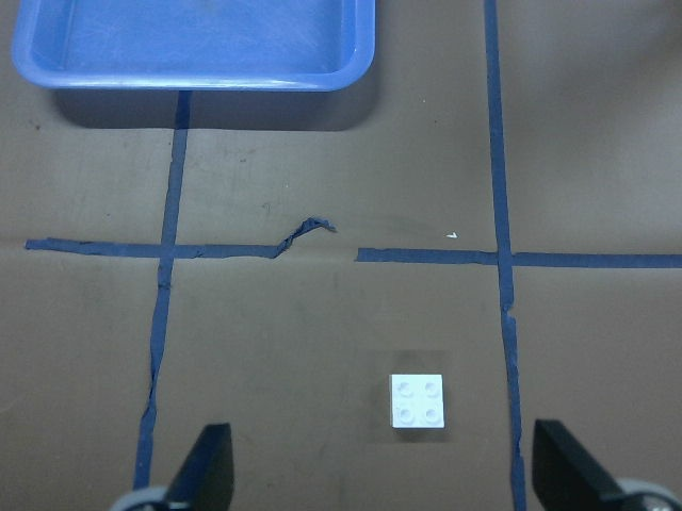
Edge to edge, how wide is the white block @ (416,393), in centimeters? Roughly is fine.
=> 3 cm.
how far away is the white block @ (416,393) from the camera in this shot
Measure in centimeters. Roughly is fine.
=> 31 cm.
